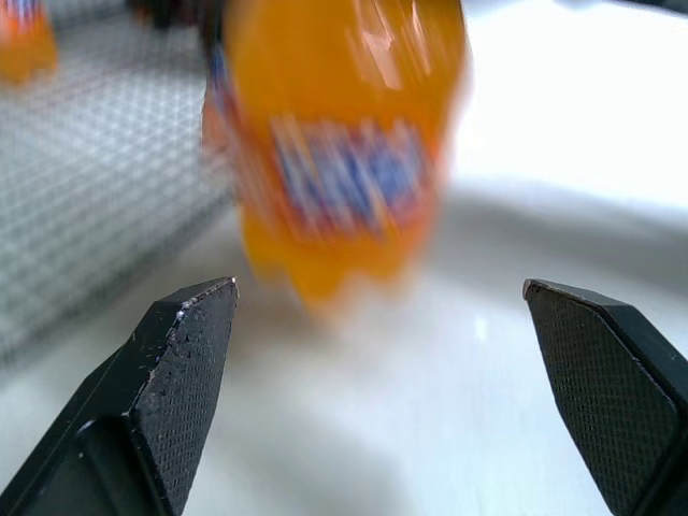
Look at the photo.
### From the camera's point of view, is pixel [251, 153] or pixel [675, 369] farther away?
pixel [251, 153]

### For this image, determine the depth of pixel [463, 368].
about 16.0 cm

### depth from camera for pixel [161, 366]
about 6.4 cm

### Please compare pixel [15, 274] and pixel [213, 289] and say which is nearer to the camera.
pixel [213, 289]

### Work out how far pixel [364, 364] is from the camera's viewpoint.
about 15.9 cm

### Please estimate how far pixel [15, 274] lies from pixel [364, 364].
about 15.7 cm

